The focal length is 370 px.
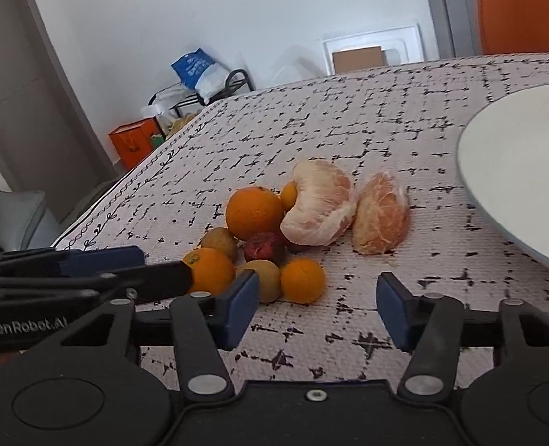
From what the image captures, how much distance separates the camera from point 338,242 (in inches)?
9.17

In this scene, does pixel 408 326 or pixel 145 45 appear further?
pixel 145 45

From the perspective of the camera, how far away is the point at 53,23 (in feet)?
6.90

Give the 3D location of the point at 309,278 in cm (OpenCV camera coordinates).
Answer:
(1.8, 3.0, 19.6)

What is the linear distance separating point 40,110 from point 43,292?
9.002ft

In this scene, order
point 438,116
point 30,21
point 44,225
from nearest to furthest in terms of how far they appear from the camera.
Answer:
point 438,116, point 44,225, point 30,21

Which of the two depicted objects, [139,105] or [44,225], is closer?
[44,225]

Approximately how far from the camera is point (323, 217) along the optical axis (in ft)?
0.71

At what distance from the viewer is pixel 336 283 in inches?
8.17

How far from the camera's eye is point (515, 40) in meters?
0.48

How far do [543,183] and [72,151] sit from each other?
2900 mm

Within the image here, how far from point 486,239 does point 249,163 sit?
235 millimetres

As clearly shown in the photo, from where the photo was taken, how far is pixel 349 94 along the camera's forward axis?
1.363ft

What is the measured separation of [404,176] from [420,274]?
3.71 inches

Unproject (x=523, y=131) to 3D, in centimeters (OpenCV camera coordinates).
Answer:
(17.4, -6.2, 21.1)

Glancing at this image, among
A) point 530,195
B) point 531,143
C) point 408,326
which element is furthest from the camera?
point 531,143

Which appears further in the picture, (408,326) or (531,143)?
(531,143)

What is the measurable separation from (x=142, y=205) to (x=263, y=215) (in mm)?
184

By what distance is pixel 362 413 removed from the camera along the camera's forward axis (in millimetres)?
53

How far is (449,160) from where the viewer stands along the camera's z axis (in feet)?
0.82

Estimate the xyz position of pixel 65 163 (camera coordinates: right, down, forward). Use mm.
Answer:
(-1582, -400, 2425)

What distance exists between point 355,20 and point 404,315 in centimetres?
172.6

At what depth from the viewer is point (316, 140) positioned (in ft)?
1.12
